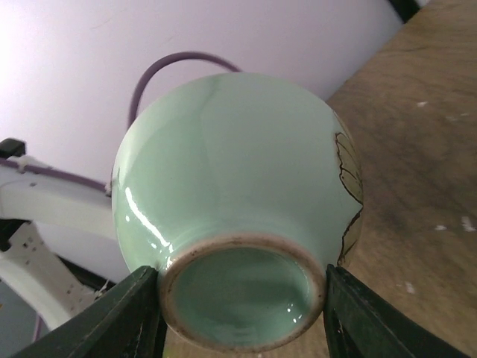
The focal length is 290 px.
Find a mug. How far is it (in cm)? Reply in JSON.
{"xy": [237, 186], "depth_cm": 8.7}
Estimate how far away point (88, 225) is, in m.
0.339
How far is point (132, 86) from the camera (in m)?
0.602
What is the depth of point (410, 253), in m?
0.263
